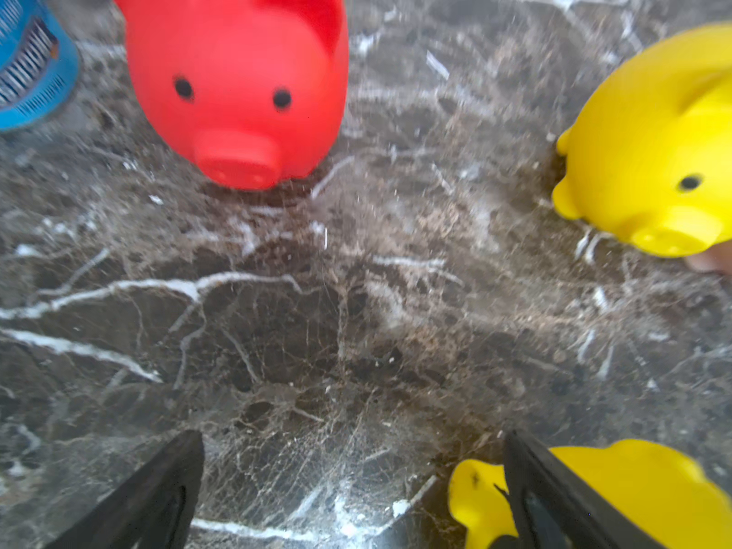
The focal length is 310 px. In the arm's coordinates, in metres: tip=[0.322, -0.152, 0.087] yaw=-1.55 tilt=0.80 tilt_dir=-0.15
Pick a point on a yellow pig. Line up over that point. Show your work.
Yellow pig: pixel (676, 145)
Going straight down, the gripper lands at: (328, 418)
Error right in the picture ~ 0.161 m
Error up in the picture ~ 0.120 m
Picture right, in the arm's axes = (cos(yaw), sin(yaw)) = (cos(-1.55), sin(-1.55)) = (0.021, -1.000)
Picture up, in the arm's axes = (-sin(yaw), cos(yaw)) = (1.000, 0.021)
Move = error right * picture right + error up * picture up = 0.161 * (0.021, -1.000) + 0.120 * (1.000, 0.021) = (0.123, -0.158) m
New position = tip + move = (0.322, -0.152) + (0.123, -0.158) = (0.445, -0.310) m
Length of the move = sqrt(0.123**2 + (-0.158)**2) = 0.200 m
Lined up already (within 0.02 m)? 0.200 >= 0.02, so no
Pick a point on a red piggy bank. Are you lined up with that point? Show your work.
Red piggy bank: pixel (240, 67)
Going straight down, the gripper lands at: (328, 418)
Error right in the picture ~ -0.043 m
Error up in the picture ~ 0.122 m
Picture right, in the arm's axes = (cos(yaw), sin(yaw)) = (cos(-1.55), sin(-1.55)) = (0.021, -1.000)
Picture up, in the arm's axes = (-sin(yaw), cos(yaw)) = (1.000, 0.021)
Move = error right * picture right + error up * picture up = -0.043 * (0.021, -1.000) + 0.122 * (1.000, 0.021) = (0.121, 0.046) m
New position = tip + move = (0.322, -0.152) + (0.121, 0.046) = (0.443, -0.106) m
Length of the move = sqrt(0.121**2 + 0.046**2) = 0.129 m
Lined up (within 0.02 m)? 0.129 >= 0.02, so no
